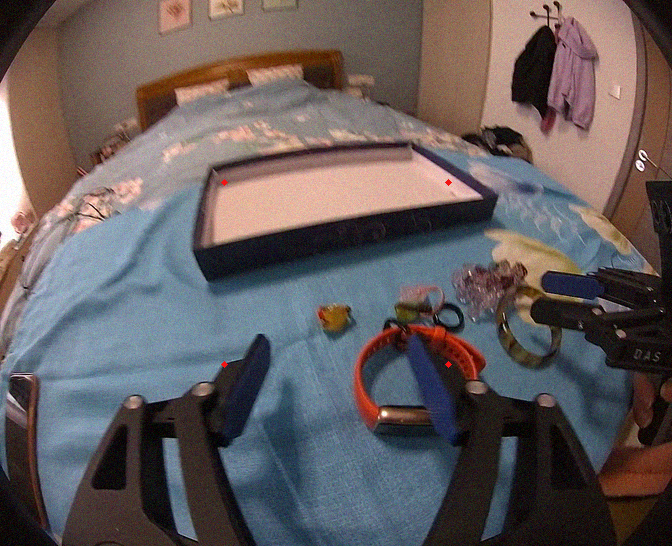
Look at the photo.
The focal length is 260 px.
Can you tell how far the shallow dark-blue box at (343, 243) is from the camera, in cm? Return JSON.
{"estimate_cm": 20.3}
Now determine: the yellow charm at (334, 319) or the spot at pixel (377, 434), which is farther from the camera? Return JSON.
{"estimate": "yellow charm at (334, 319)"}
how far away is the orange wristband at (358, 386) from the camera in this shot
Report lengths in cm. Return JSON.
{"estimate_cm": 11.5}
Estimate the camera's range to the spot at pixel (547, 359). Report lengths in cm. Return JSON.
{"estimate_cm": 12.7}
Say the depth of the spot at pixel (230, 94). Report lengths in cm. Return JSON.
{"estimate_cm": 143.4}
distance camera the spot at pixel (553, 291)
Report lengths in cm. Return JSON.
{"estimate_cm": 15.6}
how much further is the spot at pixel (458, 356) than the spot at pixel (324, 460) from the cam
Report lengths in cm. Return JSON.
{"estimate_cm": 3.1}
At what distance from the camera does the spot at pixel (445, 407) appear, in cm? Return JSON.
{"estimate_cm": 6.9}
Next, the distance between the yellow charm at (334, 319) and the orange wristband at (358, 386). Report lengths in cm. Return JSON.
{"estimate_cm": 4.6}
